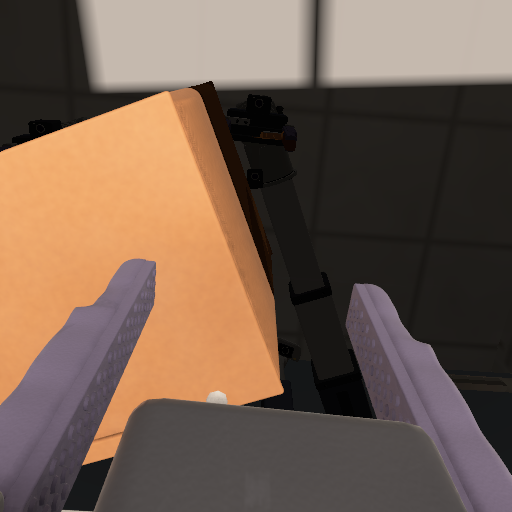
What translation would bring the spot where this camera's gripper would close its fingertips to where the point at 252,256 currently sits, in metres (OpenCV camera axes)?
(-0.001, -0.013, 0.164)

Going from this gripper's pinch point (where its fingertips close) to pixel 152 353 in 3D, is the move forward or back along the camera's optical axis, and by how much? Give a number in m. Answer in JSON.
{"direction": "forward", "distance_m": 0.105}

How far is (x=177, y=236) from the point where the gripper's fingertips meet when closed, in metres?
0.09

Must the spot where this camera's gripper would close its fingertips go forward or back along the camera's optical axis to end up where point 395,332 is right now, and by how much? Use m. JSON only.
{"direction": "back", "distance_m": 0.034}

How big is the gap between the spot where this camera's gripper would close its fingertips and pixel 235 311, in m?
0.10

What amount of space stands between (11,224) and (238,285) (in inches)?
4.77

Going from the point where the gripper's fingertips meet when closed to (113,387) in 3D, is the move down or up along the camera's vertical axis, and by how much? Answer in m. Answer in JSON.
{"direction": "down", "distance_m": 0.020}

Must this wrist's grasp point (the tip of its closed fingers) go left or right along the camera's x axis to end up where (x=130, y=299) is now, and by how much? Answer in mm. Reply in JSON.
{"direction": "left", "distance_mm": 34}

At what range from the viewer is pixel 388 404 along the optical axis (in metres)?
0.12

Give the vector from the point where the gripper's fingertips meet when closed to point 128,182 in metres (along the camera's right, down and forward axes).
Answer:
(-0.062, -0.050, 0.070)

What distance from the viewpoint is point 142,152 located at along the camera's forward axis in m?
0.23

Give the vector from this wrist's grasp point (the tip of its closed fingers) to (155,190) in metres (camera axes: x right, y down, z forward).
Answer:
(-0.049, -0.046, 0.071)

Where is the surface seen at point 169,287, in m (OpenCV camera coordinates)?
(-0.047, 0.017, 0.259)

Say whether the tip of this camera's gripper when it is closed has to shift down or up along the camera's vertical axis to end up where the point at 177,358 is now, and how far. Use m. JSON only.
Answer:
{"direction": "down", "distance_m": 0.046}

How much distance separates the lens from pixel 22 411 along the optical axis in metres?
0.09

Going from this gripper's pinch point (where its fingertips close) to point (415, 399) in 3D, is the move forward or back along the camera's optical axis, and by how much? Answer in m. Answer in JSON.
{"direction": "back", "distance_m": 0.061}

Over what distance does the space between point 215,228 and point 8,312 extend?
126mm

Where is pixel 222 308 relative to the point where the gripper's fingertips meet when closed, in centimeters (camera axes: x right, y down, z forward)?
(-1.7, 1.6, 9.5)

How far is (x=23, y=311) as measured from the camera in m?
0.26

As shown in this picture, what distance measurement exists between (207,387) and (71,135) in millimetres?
157
